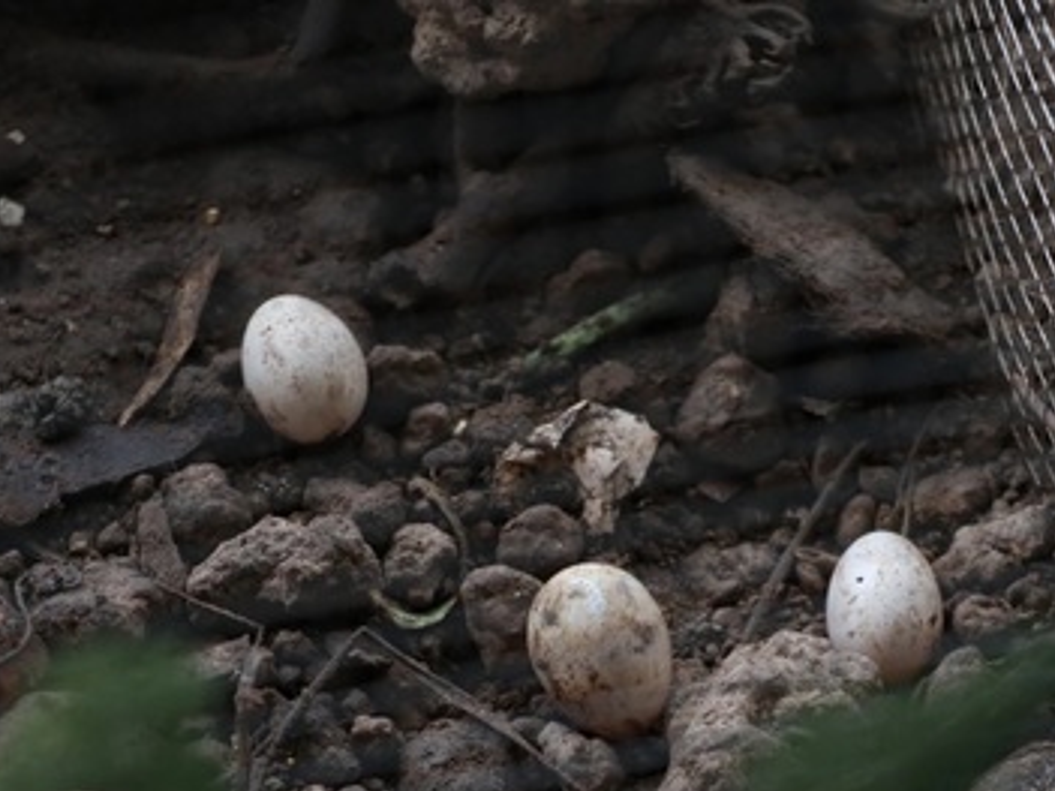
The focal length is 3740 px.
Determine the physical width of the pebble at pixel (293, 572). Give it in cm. The real width of the pebble at pixel (293, 572) is roughly 3 centimeters.
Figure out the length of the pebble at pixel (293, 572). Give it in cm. The object referred to as the pebble at pixel (293, 572) is roughly 7 centimeters long.
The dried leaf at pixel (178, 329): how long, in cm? The maximum extent of the dried leaf at pixel (178, 329) is roughly 8 centimeters.
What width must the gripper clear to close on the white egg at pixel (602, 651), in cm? A gripper closing on the white egg at pixel (602, 651) needs an opening of about 5 centimeters.
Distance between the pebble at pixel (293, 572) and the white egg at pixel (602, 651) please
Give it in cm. The segment joining the pebble at pixel (293, 572) and the white egg at pixel (602, 651) has a length of 12 centimeters.
